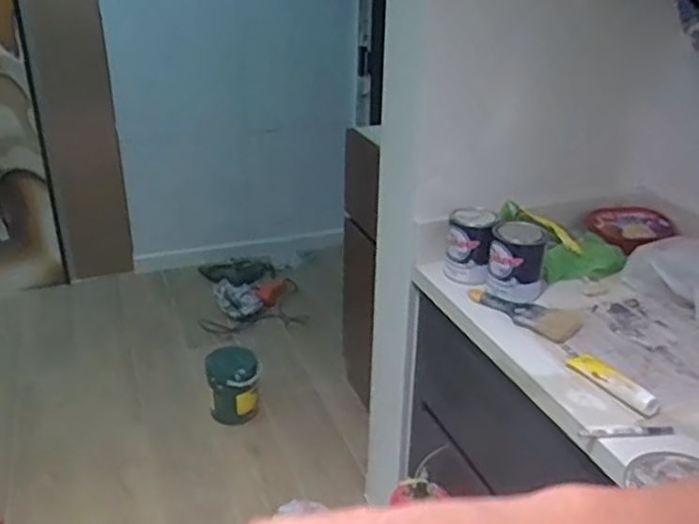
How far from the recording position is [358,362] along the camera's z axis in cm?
258.0

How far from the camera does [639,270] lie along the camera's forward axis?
1.457 meters

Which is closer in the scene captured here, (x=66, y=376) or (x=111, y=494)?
(x=111, y=494)

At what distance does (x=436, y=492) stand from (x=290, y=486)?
2.796 ft

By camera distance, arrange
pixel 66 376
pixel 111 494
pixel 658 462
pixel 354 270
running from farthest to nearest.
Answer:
pixel 66 376, pixel 354 270, pixel 111 494, pixel 658 462

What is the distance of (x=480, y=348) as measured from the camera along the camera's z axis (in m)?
1.321

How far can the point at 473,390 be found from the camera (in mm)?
1404

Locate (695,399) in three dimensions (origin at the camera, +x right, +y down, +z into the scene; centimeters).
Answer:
(54.8, 21.8, 109.1)

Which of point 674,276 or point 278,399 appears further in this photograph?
point 278,399

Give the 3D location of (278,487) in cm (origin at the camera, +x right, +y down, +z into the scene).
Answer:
(-22.8, 72.6, 221.3)

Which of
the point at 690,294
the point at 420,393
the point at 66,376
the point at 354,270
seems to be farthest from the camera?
the point at 66,376

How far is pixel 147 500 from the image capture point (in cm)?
212.5

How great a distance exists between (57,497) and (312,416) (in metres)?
0.876

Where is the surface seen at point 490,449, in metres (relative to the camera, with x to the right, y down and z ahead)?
(0.285, 0.378, 1.387)

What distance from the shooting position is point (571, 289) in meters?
1.467

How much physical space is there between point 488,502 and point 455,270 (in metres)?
1.216

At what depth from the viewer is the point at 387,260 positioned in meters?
1.729

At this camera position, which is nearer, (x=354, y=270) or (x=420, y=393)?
(x=420, y=393)

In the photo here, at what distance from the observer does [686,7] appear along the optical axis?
1494 millimetres

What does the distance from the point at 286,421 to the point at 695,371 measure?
161.3cm

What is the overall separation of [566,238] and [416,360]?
0.452 m

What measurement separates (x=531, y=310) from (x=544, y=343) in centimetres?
7.6

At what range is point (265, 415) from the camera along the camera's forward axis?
2.522 metres
